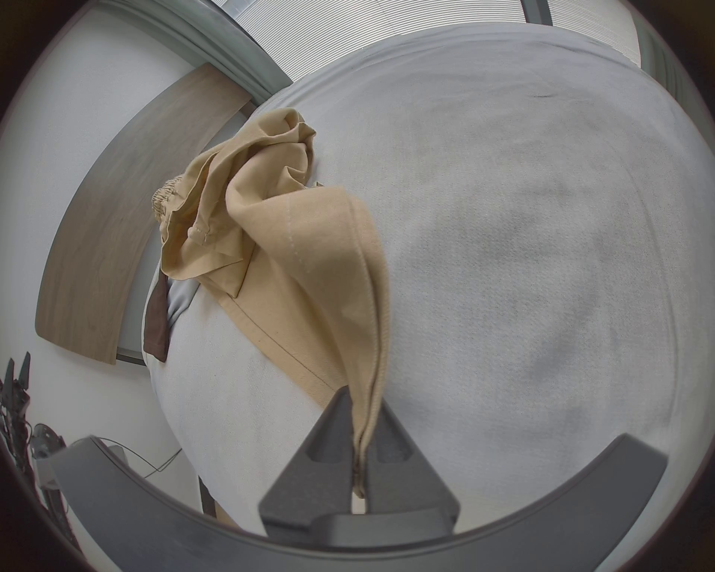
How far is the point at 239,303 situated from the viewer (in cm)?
16.2

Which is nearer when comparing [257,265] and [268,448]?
[268,448]

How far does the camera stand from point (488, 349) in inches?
2.86

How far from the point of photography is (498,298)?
0.250 feet

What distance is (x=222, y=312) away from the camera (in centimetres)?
18.6

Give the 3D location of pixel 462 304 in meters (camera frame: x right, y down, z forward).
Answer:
(0.050, 0.008, 0.084)

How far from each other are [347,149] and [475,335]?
0.199 meters

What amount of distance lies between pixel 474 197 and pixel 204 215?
19.7 cm

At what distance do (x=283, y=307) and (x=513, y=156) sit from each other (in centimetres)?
18.9

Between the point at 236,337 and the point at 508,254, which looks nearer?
the point at 508,254

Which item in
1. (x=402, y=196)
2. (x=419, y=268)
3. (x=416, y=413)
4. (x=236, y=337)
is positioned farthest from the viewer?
(x=236, y=337)

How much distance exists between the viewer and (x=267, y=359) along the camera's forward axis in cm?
12.8

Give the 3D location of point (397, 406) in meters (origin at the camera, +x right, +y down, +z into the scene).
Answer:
(0.020, 0.057, 0.083)

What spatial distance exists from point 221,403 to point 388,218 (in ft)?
0.710

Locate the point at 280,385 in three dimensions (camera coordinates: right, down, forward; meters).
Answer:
(-0.051, 0.066, 0.116)

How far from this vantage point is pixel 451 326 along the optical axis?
84 millimetres

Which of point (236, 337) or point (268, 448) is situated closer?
point (268, 448)

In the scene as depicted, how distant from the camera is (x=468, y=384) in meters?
0.072

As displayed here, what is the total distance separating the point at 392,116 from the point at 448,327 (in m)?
0.212

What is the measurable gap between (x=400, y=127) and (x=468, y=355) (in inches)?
7.64

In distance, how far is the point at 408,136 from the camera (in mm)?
139

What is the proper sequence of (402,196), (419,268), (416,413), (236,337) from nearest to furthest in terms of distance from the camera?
(416,413)
(419,268)
(402,196)
(236,337)

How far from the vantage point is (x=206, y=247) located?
5.77 inches
